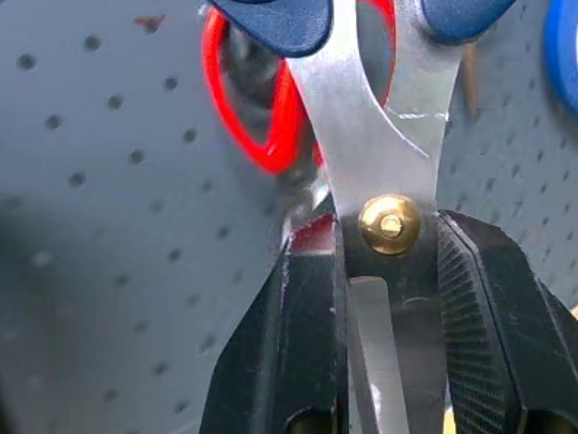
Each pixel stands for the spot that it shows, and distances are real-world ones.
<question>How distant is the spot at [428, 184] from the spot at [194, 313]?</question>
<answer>Between the spot at [194, 313] and the spot at [428, 184], the distance is 203 mm.</answer>
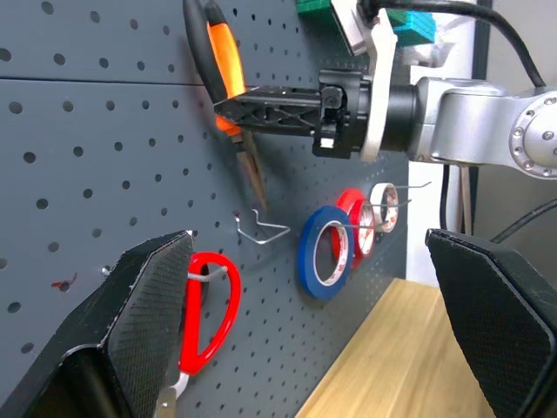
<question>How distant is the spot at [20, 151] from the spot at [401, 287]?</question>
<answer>Between the spot at [401, 287] and the spot at [20, 151], the distance is 656 mm.</answer>
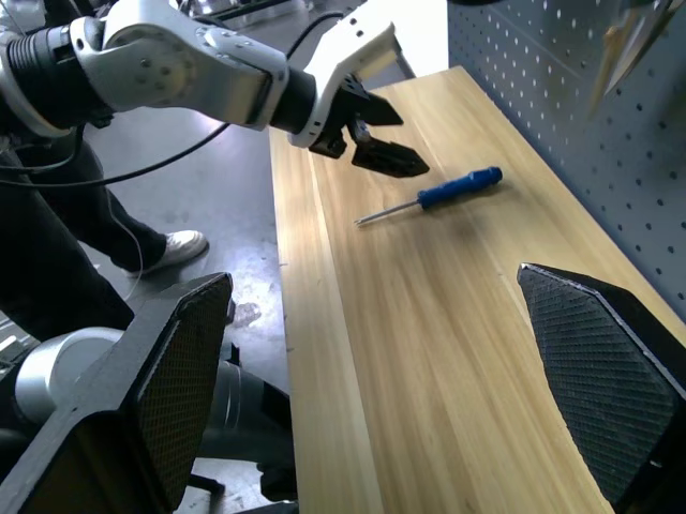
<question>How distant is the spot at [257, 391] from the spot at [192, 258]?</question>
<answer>Between the spot at [192, 258] and the spot at [257, 391], the distance is 1090 mm.</answer>
